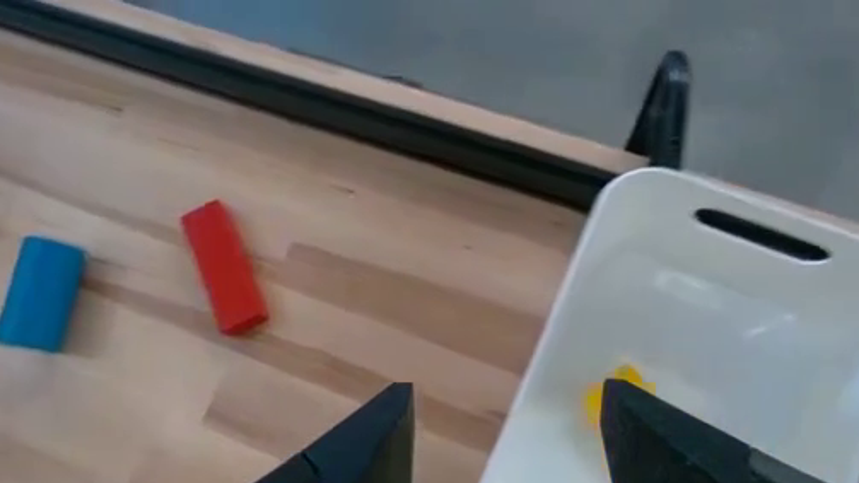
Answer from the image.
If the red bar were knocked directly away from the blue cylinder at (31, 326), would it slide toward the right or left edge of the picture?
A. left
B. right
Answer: B.
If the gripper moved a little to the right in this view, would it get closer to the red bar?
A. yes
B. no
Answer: B.
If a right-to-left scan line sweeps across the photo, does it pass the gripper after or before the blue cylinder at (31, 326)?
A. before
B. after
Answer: A.
